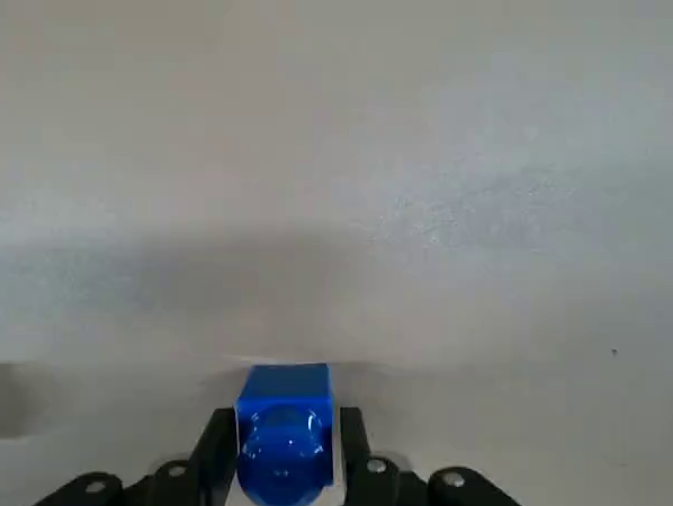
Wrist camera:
1. With depth held fixed, what translation aligns the gripper with the small blue plastic block at x=284, y=406?
Left 0.2 cm, up 1.1 cm
